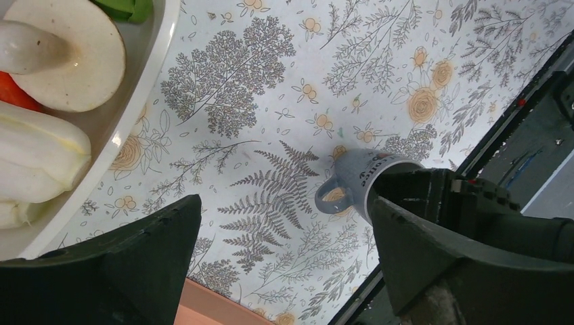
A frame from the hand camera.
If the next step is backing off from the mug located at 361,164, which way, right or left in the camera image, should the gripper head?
Left.
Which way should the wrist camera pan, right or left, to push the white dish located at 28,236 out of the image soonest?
Right.
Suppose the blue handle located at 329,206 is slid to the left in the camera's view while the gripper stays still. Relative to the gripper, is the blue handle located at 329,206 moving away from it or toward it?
Toward it.
